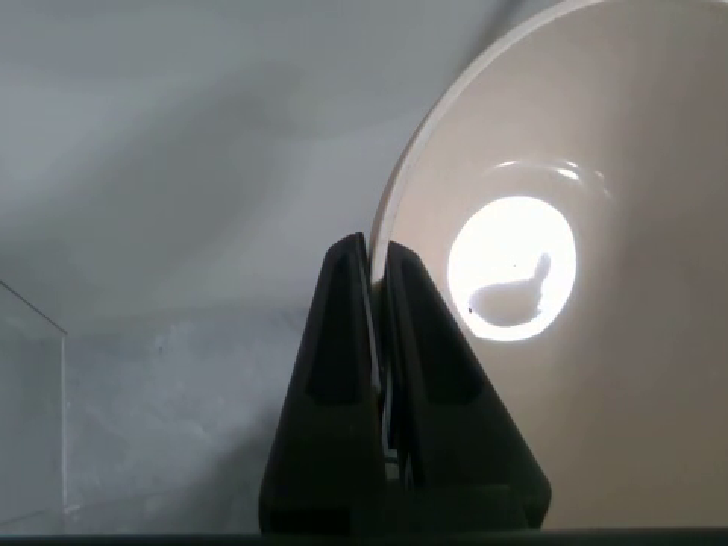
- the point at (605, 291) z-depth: 19.8 cm
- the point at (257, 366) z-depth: 79.1 cm
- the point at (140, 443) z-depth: 72.1 cm
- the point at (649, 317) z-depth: 19.3 cm
